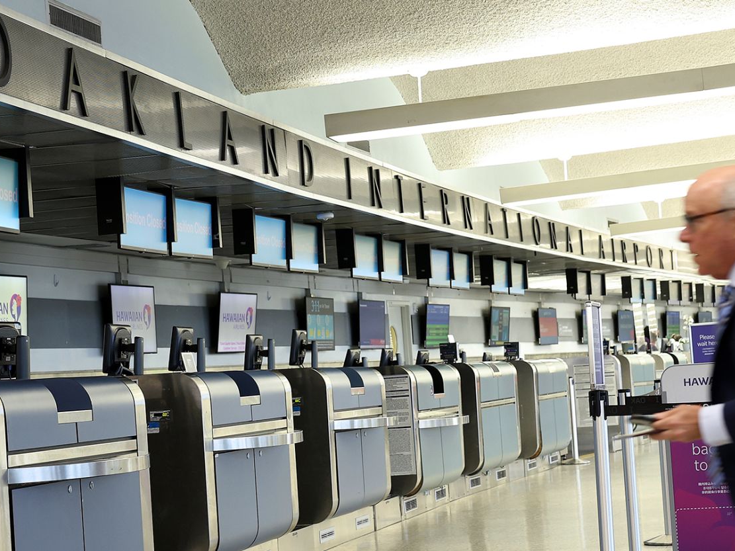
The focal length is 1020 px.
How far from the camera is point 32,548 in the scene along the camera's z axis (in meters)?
4.59

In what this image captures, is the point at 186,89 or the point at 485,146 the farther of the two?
the point at 485,146

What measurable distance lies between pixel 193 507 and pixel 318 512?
171cm

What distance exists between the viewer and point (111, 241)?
7.04 m

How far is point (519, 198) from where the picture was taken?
11.3m

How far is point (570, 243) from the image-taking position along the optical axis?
1335 centimetres

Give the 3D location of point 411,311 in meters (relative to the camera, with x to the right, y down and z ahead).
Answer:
(0.52, 0.43, 12.00)

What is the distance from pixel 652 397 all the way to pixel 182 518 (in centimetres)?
290

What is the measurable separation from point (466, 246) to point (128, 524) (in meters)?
6.65

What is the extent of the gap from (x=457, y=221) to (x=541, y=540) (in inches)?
130

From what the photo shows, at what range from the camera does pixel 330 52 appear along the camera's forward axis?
671 cm

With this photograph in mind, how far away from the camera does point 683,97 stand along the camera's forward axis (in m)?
6.85

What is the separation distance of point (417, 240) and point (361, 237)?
3.88 ft

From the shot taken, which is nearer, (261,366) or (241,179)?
(241,179)

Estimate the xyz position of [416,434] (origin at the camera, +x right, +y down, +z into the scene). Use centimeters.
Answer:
(43, 141, 900)

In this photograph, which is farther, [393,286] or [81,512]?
[393,286]

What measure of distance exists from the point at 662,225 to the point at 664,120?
4.93m

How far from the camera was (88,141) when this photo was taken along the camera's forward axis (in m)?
5.00

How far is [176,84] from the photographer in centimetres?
557

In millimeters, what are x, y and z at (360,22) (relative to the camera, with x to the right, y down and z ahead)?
(-40, -1555, 6260)

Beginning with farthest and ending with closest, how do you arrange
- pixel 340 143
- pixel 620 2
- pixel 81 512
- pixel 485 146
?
pixel 485 146
pixel 340 143
pixel 620 2
pixel 81 512

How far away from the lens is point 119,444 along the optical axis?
204 inches

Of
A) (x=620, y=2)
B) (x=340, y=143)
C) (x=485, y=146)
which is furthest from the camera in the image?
(x=485, y=146)
